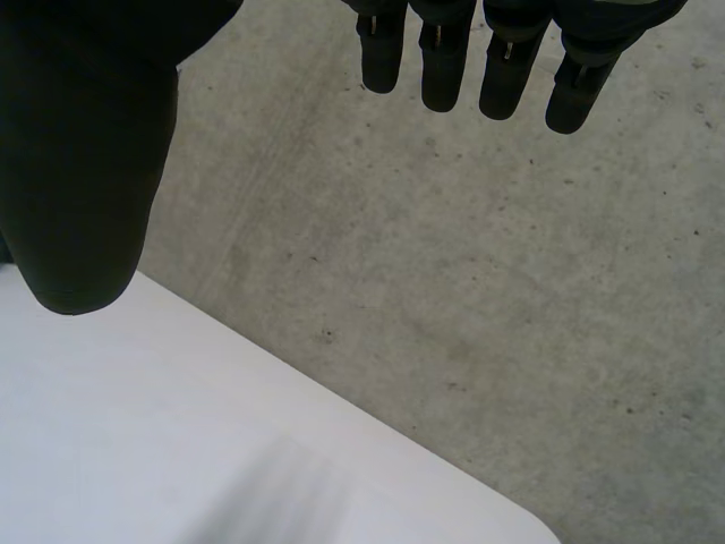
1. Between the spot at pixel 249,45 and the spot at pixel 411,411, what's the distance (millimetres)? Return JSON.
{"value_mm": 611}
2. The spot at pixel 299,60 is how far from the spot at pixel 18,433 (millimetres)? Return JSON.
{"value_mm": 572}
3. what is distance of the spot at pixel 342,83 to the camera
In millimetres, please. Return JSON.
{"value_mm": 657}
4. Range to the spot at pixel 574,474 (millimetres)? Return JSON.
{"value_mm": 655}
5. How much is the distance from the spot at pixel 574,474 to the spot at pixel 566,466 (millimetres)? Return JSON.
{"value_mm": 16}
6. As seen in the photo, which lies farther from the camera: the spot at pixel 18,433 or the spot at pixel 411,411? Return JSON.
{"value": "spot at pixel 411,411"}
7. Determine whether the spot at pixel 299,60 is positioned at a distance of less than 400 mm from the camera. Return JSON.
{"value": false}
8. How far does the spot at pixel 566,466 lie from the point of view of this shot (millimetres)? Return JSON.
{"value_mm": 656}
